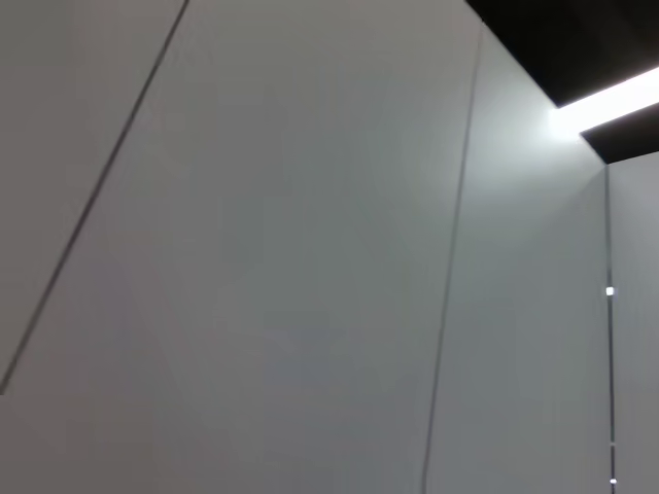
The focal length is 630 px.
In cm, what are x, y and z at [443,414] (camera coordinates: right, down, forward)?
(13.2, 18.0, 68.9)

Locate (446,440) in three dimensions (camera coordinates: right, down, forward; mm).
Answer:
(134, 207, 682)

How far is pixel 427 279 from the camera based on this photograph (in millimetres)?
719

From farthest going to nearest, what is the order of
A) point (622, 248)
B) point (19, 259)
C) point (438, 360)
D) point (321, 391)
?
point (622, 248)
point (438, 360)
point (321, 391)
point (19, 259)

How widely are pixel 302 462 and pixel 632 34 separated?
2804mm

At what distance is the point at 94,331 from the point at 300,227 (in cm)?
22.1

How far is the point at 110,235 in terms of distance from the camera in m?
0.469

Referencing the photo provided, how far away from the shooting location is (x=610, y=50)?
2862mm

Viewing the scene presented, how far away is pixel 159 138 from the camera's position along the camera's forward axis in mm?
514

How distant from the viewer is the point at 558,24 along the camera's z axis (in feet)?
9.258

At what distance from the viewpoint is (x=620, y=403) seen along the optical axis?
39.54 inches

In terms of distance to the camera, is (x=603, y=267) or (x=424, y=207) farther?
(x=603, y=267)

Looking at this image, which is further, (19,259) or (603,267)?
(603,267)

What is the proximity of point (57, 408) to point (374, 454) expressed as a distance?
0.305 metres

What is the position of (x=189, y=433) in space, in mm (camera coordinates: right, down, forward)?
(-101, 140, 478)

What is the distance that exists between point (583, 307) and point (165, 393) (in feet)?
2.392

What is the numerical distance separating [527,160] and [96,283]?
70.4 cm

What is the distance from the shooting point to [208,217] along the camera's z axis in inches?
20.85

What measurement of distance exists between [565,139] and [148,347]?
2.770ft

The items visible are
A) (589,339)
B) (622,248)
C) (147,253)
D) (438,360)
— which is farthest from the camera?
(622,248)

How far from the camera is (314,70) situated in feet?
2.155

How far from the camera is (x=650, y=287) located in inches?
41.50

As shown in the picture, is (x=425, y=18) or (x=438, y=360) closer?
(x=438, y=360)
